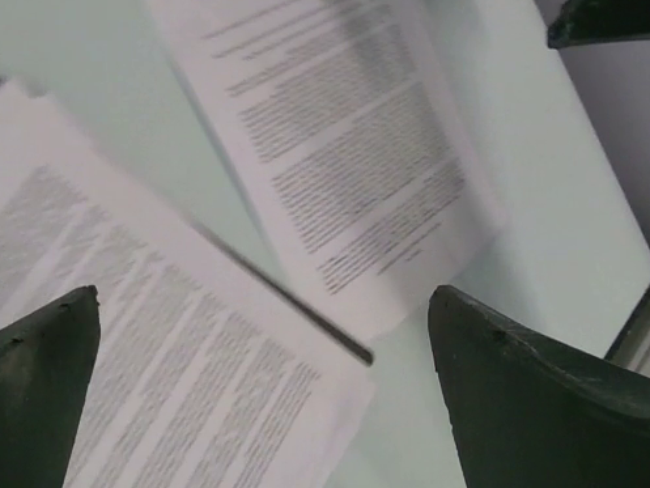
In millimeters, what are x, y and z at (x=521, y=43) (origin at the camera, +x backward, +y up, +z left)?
(-528, 183, -177)

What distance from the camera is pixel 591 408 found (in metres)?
0.079

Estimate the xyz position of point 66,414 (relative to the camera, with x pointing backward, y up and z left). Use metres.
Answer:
(-0.119, -0.037, 0.057)

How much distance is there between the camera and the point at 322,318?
39.2 centimetres

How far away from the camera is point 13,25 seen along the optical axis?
0.923 ft

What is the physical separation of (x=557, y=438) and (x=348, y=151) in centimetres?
33.7

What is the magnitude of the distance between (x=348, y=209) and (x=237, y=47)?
13.6 centimetres

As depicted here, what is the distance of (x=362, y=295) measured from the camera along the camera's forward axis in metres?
0.413

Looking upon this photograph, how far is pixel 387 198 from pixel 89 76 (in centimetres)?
22.8

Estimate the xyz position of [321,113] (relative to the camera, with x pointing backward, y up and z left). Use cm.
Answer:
(-39.7, 9.2, 0.4)

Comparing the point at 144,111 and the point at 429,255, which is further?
the point at 429,255

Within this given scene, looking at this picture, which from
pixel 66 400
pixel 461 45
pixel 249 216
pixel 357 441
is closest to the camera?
pixel 66 400

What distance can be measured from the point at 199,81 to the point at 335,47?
0.114 metres

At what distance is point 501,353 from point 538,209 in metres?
0.458

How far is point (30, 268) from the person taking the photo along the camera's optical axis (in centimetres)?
28.4

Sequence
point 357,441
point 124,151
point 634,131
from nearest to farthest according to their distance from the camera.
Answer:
point 124,151 → point 357,441 → point 634,131

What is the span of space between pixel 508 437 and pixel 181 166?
0.272 m

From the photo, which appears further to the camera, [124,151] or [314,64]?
[314,64]

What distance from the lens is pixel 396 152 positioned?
437mm

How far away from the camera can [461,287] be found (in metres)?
0.472

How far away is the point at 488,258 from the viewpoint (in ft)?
1.617

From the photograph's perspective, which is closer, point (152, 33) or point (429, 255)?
point (152, 33)

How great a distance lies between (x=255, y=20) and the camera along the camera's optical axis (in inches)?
14.49
